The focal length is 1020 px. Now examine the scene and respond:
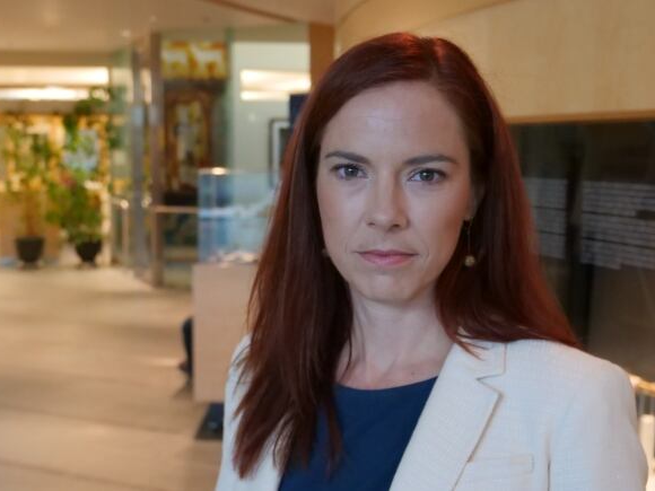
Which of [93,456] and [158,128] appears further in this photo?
[158,128]

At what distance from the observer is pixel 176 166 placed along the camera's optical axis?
1523 centimetres

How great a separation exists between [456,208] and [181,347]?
9.39 meters

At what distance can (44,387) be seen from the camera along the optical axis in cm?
895

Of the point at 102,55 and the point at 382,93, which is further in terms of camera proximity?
the point at 102,55

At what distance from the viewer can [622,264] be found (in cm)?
438

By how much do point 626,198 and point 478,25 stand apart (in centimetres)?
103

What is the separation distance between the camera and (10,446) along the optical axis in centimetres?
720

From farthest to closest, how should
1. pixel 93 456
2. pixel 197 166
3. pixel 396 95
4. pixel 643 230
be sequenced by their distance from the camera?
pixel 197 166 > pixel 93 456 > pixel 643 230 > pixel 396 95

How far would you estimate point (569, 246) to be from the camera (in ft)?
15.5

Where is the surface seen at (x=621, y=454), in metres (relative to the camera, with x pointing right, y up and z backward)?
(0.42, -0.30, -1.48)

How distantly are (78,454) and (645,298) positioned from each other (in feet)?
14.1

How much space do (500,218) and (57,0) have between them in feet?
36.6

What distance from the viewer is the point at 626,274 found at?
4361 millimetres

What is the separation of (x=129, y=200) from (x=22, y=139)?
292 cm

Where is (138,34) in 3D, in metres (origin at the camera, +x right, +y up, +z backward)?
(-2.89, 3.22, -15.48)

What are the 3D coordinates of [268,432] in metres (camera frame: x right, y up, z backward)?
(-0.11, -0.35, -1.91)

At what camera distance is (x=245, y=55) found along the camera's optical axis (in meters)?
14.6

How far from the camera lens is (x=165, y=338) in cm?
1137

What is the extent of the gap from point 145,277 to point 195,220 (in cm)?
178

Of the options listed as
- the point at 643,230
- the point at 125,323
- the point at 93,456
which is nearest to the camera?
the point at 643,230

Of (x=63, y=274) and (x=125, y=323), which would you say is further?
(x=63, y=274)

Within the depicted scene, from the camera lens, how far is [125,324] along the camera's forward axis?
12178mm
